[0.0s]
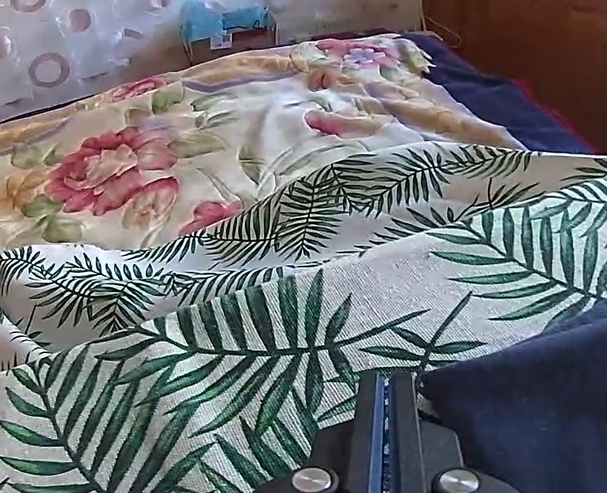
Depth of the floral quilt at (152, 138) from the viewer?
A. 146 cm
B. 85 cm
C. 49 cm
B.
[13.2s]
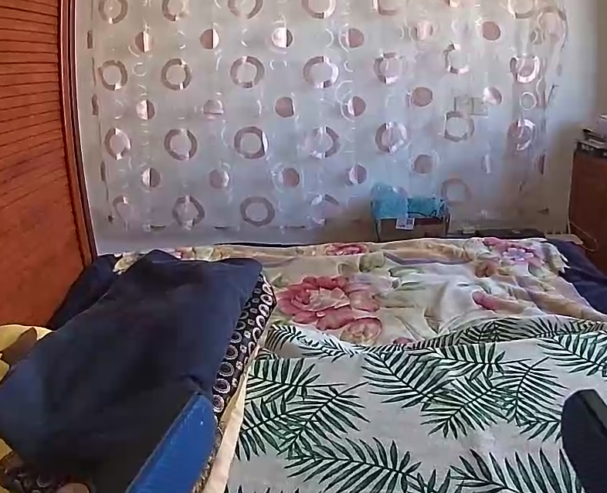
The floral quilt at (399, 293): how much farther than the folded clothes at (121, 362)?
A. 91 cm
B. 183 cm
A.
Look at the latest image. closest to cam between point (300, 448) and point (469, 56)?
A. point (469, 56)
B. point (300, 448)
B.
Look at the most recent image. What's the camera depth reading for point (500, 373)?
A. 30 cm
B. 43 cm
B.
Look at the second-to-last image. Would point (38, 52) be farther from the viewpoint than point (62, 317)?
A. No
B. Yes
B.
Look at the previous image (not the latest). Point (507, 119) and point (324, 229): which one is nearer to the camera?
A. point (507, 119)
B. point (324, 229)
B.
